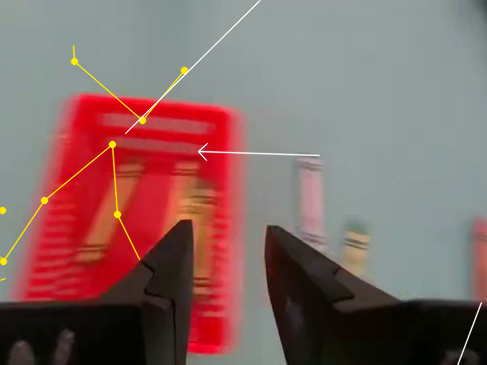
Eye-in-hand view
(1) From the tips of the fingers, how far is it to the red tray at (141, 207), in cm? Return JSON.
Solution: {"result_cm": 15.7}
